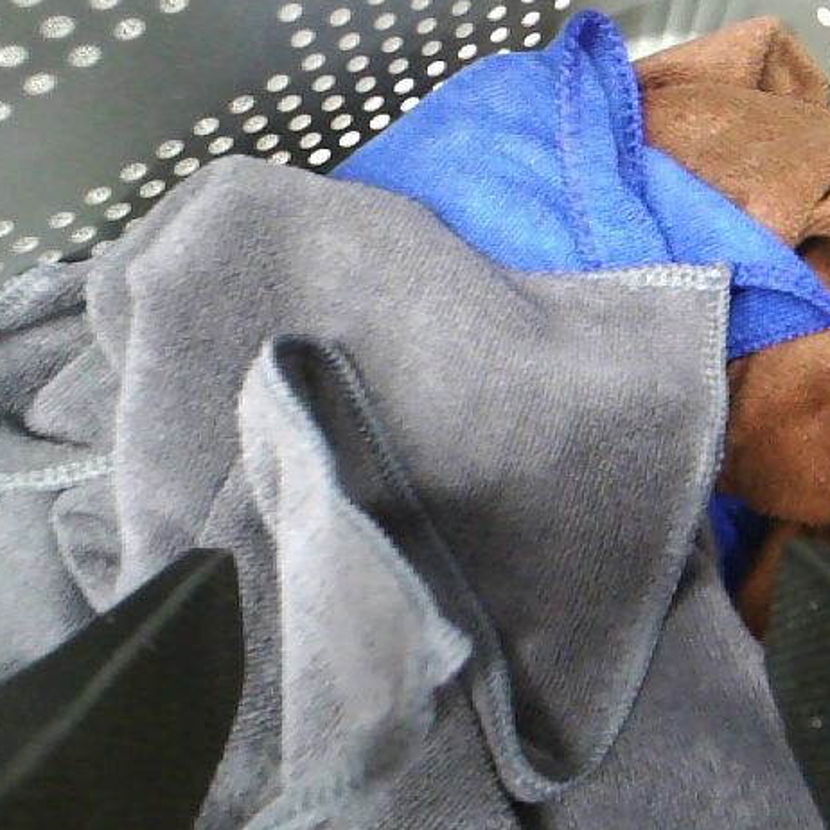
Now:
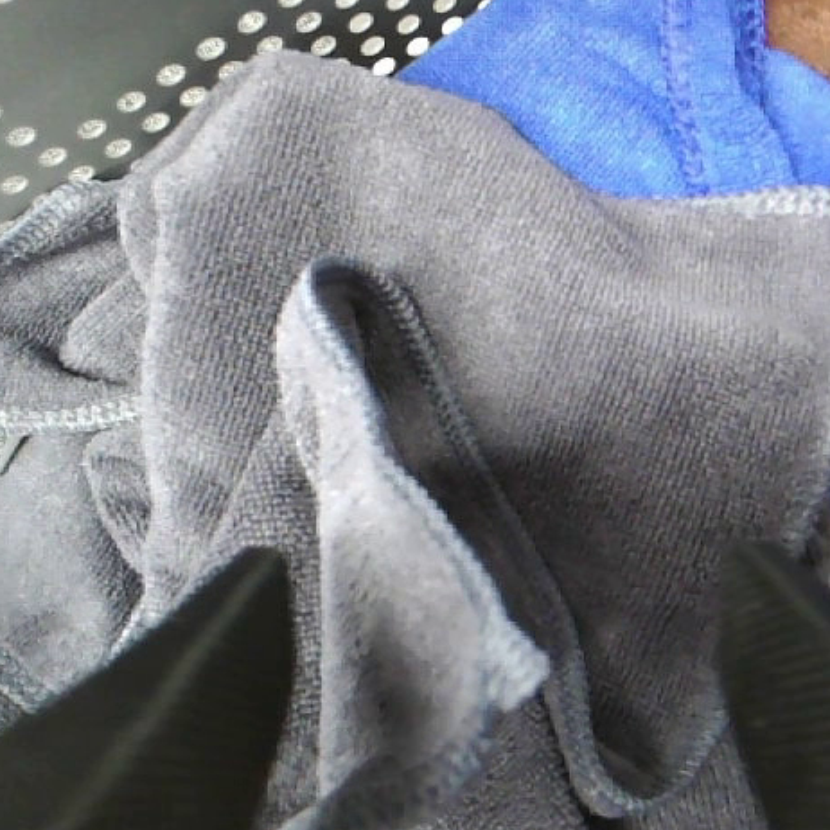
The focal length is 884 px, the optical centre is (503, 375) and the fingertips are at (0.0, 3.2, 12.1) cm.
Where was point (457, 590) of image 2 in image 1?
[400, 600]
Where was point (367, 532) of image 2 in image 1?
[323, 563]
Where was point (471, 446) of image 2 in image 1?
[406, 488]
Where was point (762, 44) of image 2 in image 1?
[641, 143]
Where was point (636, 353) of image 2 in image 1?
[543, 404]
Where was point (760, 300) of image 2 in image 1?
[643, 357]
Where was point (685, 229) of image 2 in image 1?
[581, 299]
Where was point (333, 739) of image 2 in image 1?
[294, 743]
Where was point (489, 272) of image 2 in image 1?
[419, 340]
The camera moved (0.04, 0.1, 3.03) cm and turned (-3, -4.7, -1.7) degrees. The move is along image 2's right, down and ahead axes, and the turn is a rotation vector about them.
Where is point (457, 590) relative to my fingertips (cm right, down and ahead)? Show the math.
Match in image 1: (400, 600)
Lens distortion: small
Without the rotation = (400, 600) rotated by (3, 4.7, 1.7) degrees = (468, 548)
Parallax in y = 548 − 590 = -42 px
Pixels from centre = 548 − 375 = 173 px
Depth = (focal length × move down − pixels from centre × move ahead) ÷ parallax = (884 × 0.1 − 173 × 3.03) ÷ (-42) = (88.4 − 524.19) ÷ (-42) = -435.79 ÷ (-42) = 10.4 cm
Right of the camera = (x − centre x) × depth ÷ focal length = (457 − 503) × 10.4 ÷ 884 = -0.5 cm
Down from the camera = (y − centre y) × depth ÷ focal length = (590 − 375) × 10.4 ÷ 884 = 2.5 cm
From the fingertips = (right, down, depth) − fingertips = (-0.5, 2.5, 10.4) − (0.0, 3.2, 12.1) = (-0.5, -0.7, -1.7) cm
Would closing now pinch that exact spot? maybe
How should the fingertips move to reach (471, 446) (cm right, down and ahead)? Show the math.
Match in image 1: (406, 488)
Lens distortion: small
Without the rotation = (406, 488) rotated by (3, 4.7, 1.7) degrees = (477, 439)
Parallax in y = 439 − 446 = -7 px, too small to triangulate
Estimated depth ≈ 16.1 cm
Right of the camera = (x − centre x) × depth ÷ focal length = (471 − 503) × 16.1 ÷ 884 = -0.6 cm
Down from the camera = (y − centre y) × depth ÷ focal length = (446 − 375) × 16.1 ÷ 884 = 1.3 cm
From the fingertips = (right, down, depth) − fingertips = (-0.6, 1.3, 16.1) − (0.0, 3.2, 12.1) = (-0.6, -1.9, 4.0) cm
Would closing now pinch that exact spot? no
